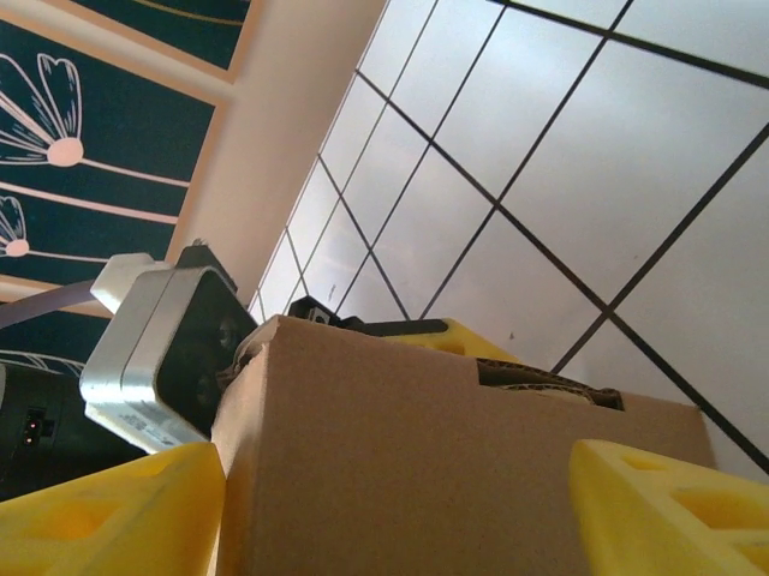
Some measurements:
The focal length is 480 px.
how far from the box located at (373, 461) are the gripper tips right now
(in centimeters) Just the number.
Answer:
0.9
